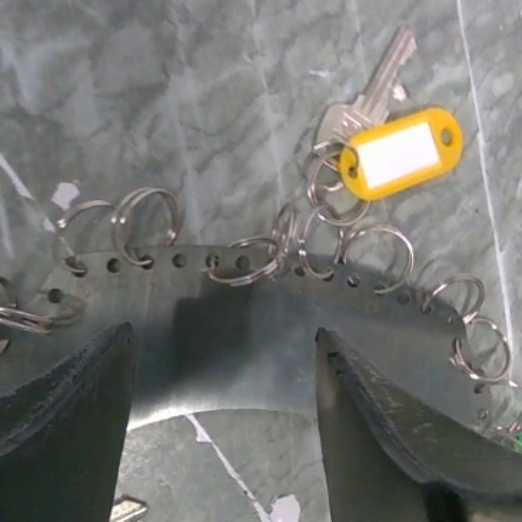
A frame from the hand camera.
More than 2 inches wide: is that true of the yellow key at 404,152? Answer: No
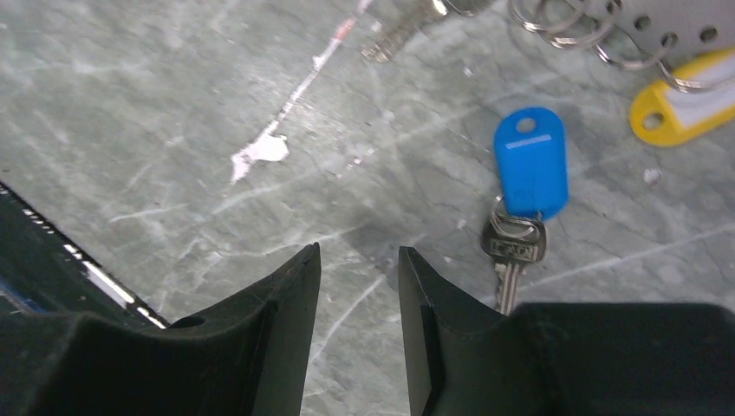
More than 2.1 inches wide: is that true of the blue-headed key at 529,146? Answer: No
